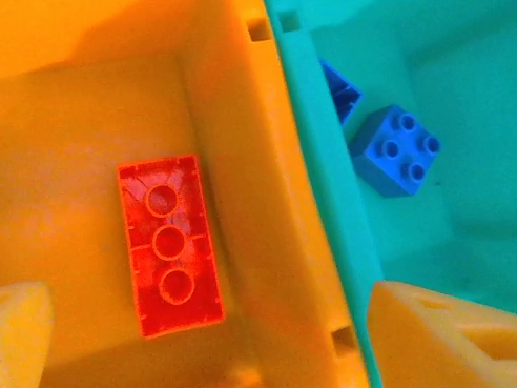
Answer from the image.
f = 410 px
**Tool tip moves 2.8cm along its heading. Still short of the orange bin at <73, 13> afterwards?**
yes

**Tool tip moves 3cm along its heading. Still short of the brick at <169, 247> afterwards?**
yes

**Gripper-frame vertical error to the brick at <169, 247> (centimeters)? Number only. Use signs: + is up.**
-2.9

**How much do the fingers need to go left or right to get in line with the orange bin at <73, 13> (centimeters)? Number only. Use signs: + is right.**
-4.4

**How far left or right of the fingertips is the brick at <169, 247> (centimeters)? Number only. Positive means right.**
-1.5

